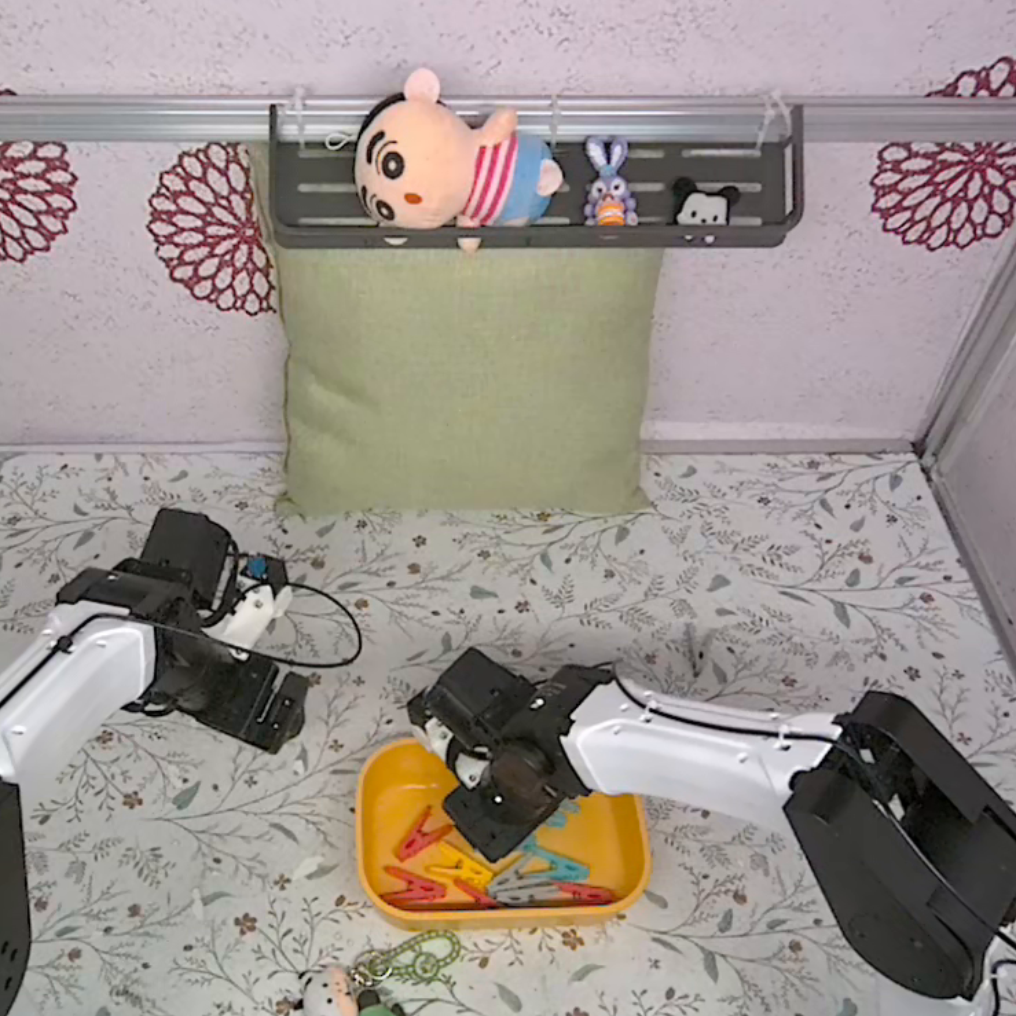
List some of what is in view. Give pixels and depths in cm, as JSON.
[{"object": "cow plush keychain", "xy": [323, 1000], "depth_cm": 81.7}, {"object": "black white mouse figure", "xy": [700, 213], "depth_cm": 93.5}, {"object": "pink boy plush doll", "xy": [424, 167], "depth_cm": 85.8}, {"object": "green square pillow", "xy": [422, 380], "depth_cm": 102.7}, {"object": "small blue bunny figure", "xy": [612, 204], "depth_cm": 91.8}]
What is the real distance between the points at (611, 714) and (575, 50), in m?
0.628
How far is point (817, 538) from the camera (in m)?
1.159
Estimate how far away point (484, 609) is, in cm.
109.7
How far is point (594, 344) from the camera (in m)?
1.020
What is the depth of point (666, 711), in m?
0.623
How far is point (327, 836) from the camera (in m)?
0.933
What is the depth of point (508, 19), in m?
0.912
